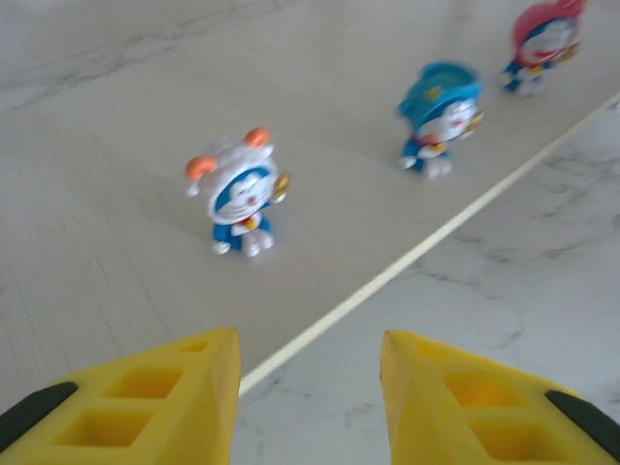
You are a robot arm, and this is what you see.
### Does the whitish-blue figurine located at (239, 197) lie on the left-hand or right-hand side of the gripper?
Left.

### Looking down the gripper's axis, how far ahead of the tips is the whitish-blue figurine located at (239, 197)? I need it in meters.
About 0.048 meters.

